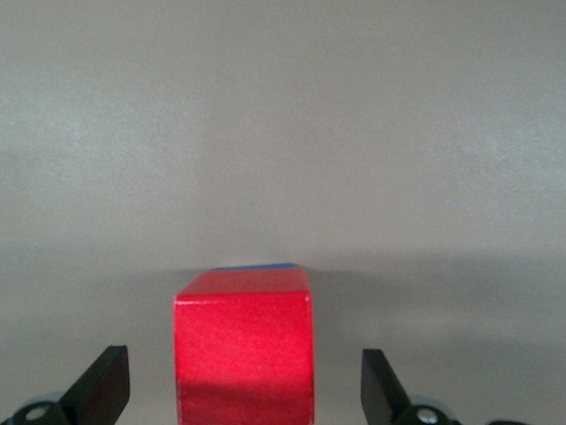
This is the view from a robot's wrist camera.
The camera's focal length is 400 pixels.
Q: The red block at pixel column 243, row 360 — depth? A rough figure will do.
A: Approximately 15 cm.
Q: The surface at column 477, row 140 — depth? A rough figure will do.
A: Approximately 23 cm.
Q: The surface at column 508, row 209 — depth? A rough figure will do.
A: Approximately 23 cm.
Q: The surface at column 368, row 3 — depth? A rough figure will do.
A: Approximately 23 cm.
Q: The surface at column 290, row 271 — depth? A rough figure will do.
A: Approximately 21 cm.
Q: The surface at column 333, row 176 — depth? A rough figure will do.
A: Approximately 23 cm.
